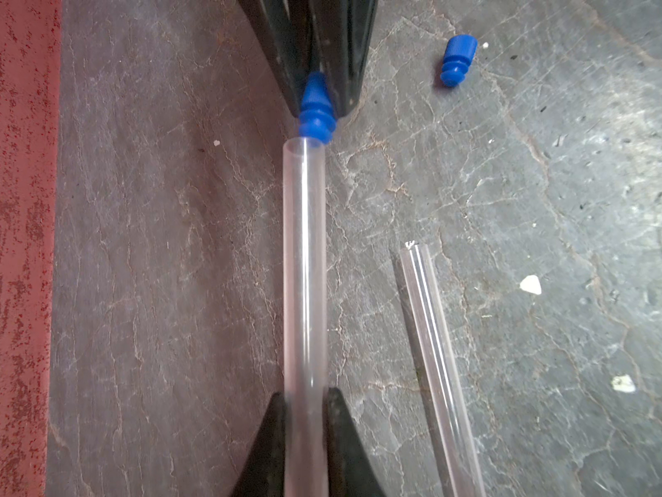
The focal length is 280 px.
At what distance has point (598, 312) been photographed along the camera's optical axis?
0.136 metres

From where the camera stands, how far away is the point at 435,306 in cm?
15.9

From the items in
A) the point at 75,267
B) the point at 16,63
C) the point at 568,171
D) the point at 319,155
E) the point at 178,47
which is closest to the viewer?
the point at 319,155

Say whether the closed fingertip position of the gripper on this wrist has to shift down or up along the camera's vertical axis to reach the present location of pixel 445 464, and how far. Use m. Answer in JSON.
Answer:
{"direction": "down", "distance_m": 0.055}

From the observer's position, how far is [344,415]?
0.082 meters

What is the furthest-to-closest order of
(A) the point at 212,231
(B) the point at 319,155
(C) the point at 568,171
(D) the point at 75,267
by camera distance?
(D) the point at 75,267 → (A) the point at 212,231 → (C) the point at 568,171 → (B) the point at 319,155

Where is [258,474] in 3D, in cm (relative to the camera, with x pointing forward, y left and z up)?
(6.2, 1.7, -4.8)

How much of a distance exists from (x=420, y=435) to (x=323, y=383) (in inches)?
3.72

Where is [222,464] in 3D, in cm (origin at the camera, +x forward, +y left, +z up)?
(20.0, 8.1, -14.9)

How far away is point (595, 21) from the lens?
0.148m

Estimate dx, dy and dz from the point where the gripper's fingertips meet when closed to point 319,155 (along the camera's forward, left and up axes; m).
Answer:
(0.006, -0.004, 0.081)

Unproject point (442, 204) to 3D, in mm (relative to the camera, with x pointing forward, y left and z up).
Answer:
(165, -63, 23)

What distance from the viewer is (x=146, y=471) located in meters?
0.227

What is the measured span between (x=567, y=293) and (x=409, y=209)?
82 mm

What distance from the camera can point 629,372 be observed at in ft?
0.428

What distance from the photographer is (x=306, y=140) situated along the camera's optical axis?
9.9cm

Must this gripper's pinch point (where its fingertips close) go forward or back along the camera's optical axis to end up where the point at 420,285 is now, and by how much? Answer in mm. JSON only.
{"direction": "forward", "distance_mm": 68}

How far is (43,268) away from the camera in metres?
0.330

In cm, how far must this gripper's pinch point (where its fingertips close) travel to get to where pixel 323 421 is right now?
0.7

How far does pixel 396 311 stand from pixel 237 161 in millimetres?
165

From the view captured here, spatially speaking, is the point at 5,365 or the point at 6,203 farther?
the point at 6,203

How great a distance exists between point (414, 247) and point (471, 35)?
12.0 cm

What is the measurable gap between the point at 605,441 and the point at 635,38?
172 millimetres

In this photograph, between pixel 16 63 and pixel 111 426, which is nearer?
pixel 111 426

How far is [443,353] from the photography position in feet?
0.510

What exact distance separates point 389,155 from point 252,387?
0.177m

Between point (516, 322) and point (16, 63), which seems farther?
point (16, 63)
